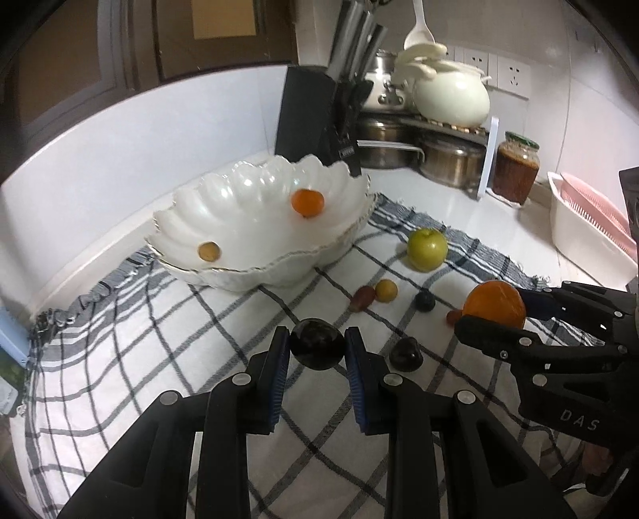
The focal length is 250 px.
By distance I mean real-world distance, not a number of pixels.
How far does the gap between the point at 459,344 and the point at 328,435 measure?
14.1 cm

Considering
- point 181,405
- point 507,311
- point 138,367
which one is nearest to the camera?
point 181,405

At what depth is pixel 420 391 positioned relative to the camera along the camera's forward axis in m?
0.071

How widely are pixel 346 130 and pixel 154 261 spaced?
372 mm

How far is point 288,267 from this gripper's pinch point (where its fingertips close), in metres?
0.083

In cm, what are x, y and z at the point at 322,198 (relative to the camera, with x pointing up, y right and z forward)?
(10.2, 0.8, 33.3)

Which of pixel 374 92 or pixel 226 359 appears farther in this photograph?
pixel 374 92

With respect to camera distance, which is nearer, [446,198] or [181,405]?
[181,405]

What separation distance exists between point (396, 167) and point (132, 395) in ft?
1.978

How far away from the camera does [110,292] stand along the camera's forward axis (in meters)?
0.268

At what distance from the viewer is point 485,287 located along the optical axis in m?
0.122

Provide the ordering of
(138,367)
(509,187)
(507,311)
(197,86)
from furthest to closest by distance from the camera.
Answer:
1. (509,187)
2. (197,86)
3. (138,367)
4. (507,311)

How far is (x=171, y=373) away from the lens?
18.8 cm

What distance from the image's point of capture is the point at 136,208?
318 mm

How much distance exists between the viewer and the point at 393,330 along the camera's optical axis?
213mm

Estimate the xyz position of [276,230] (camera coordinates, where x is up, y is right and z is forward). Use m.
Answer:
(0.057, -0.056, 0.332)

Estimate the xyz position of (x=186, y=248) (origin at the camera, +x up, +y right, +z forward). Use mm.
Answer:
(30, -170, 287)

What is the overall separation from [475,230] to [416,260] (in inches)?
6.47

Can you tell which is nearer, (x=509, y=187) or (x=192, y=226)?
(x=192, y=226)

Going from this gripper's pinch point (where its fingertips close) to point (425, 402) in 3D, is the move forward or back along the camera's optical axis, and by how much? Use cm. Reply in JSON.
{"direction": "back", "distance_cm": 6.6}

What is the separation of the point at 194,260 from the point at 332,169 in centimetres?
23.5

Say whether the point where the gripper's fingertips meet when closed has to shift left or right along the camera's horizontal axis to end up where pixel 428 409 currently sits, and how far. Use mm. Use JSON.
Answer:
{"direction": "right", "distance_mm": 34}

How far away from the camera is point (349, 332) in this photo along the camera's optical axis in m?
0.116

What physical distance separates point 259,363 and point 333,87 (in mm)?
352

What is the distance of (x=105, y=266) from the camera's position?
28.9 cm

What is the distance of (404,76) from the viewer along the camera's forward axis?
0.307 meters

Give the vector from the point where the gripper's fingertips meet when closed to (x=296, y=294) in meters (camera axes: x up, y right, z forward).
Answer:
(0.011, -0.021, 0.123)
